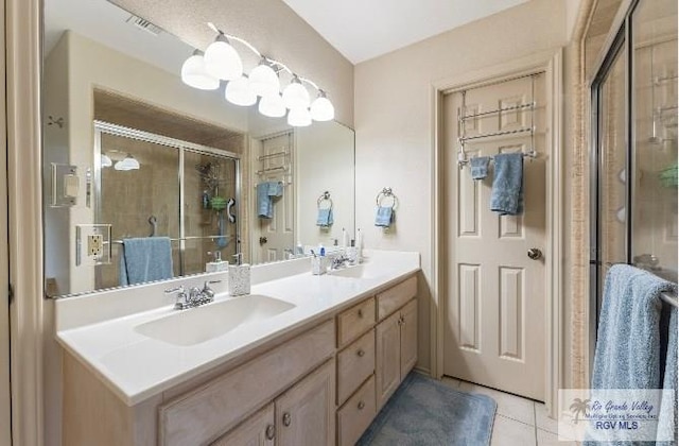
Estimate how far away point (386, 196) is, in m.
2.232
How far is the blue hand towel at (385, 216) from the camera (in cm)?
217.8
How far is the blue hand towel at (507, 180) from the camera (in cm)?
174.9
